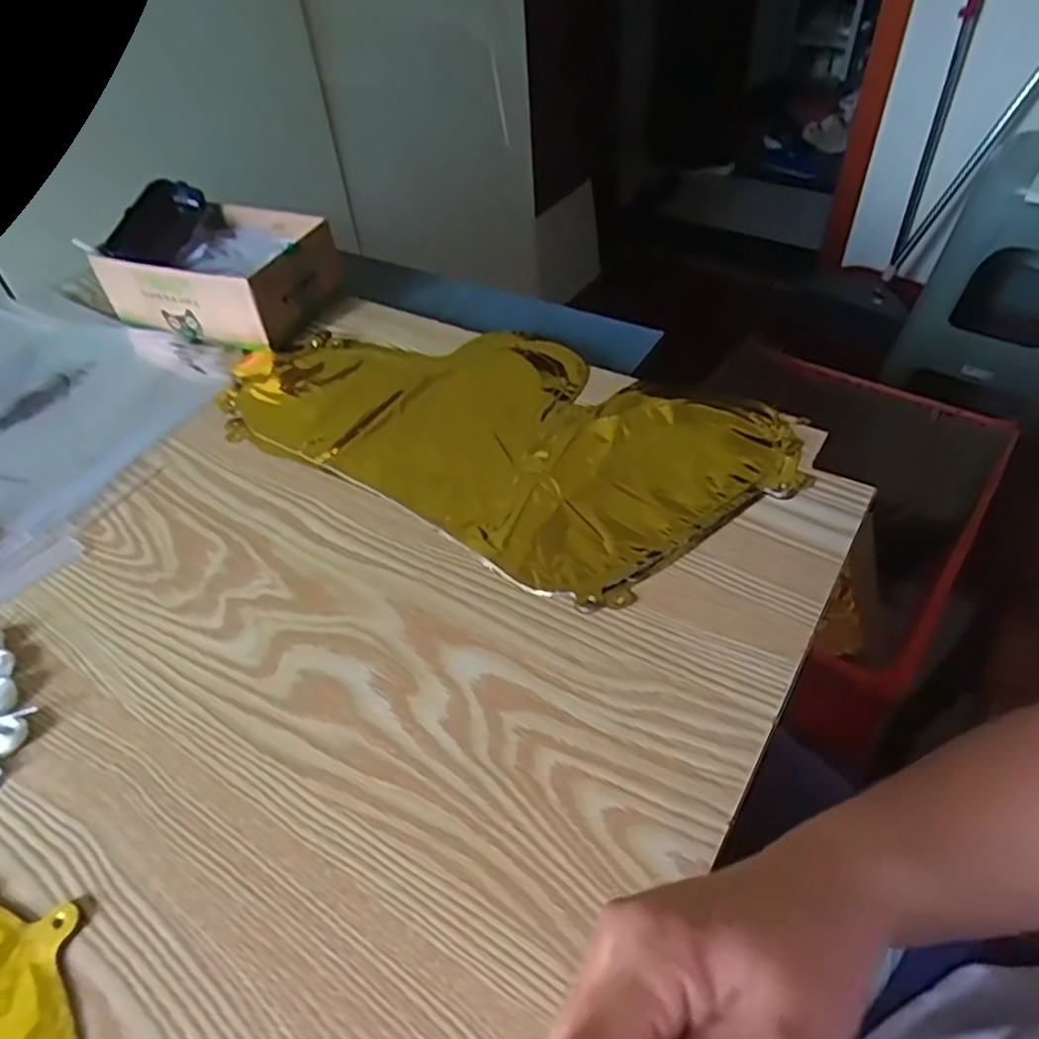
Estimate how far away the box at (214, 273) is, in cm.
65.7
